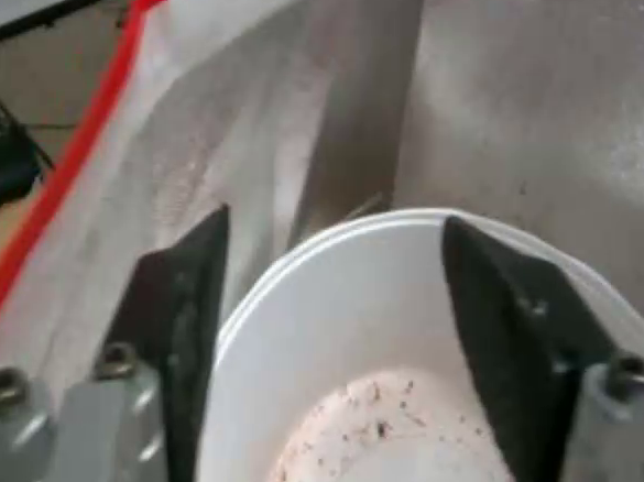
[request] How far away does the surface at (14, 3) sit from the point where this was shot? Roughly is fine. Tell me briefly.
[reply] 2.5 meters from the camera.
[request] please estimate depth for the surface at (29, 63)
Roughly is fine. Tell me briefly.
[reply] It's roughly 2.4 meters from the lens.
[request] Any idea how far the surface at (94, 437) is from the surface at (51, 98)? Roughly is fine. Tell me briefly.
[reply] 2.5 meters
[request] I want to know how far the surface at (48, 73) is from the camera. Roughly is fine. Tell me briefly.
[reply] Its depth is about 2.4 meters.
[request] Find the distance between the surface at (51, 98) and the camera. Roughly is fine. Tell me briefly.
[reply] The surface at (51, 98) sits about 2.2 meters away.
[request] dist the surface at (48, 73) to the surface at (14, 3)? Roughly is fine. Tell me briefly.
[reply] My estimate is 0.4 meters.
